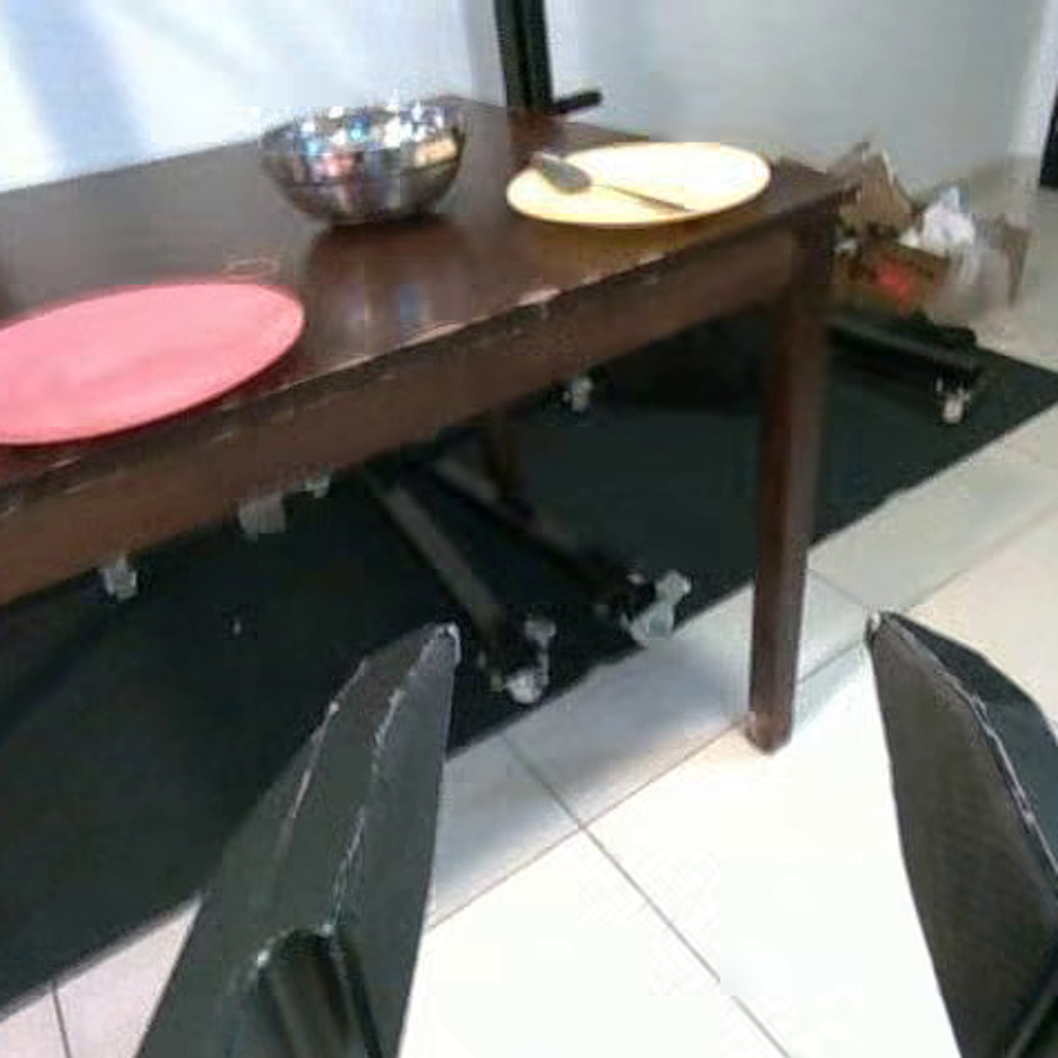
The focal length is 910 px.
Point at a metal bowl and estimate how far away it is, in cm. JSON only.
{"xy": [352, 165], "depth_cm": 66.0}
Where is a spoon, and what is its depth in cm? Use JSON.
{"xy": [565, 176], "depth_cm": 71.7}
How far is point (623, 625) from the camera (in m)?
1.12
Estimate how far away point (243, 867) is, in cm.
7.2
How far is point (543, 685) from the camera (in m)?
1.11
